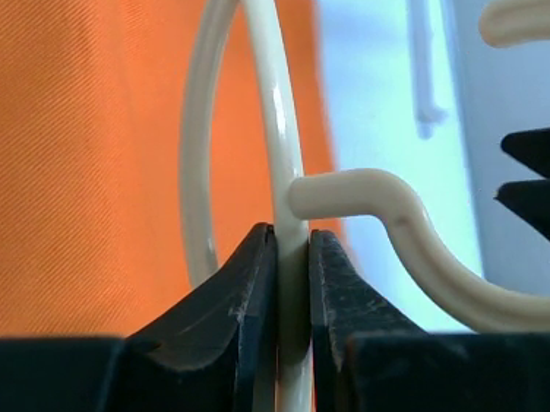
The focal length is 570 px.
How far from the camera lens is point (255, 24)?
0.436 feet

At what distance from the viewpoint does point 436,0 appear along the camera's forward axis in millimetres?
584

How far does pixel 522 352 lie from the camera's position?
3.3 cm

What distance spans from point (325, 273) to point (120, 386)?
74 millimetres

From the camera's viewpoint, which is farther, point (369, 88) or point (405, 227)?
point (369, 88)

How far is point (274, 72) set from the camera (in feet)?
0.429

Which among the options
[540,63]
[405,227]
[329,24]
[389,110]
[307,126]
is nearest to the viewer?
[405,227]

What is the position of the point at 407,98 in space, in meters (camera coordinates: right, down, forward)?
(0.133, -0.107, 0.559)

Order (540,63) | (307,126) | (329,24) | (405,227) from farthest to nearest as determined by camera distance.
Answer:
(540,63)
(329,24)
(307,126)
(405,227)

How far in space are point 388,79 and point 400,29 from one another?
2.55 inches

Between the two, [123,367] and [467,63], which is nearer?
[123,367]

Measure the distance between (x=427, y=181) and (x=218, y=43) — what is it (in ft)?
1.500

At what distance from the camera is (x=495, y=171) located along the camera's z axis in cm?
70.1

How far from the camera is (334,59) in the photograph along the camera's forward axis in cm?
47.3

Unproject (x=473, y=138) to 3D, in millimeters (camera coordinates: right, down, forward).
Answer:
(253, -87, 708)

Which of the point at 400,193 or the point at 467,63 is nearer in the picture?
the point at 400,193

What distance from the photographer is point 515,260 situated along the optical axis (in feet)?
2.322

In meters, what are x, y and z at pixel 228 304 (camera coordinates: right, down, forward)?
(-0.007, 0.016, 0.094)

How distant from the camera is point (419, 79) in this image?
0.568 m

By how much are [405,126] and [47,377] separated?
1.785 ft

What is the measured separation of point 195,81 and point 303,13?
11.98 inches

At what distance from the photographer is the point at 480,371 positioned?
3.2 centimetres
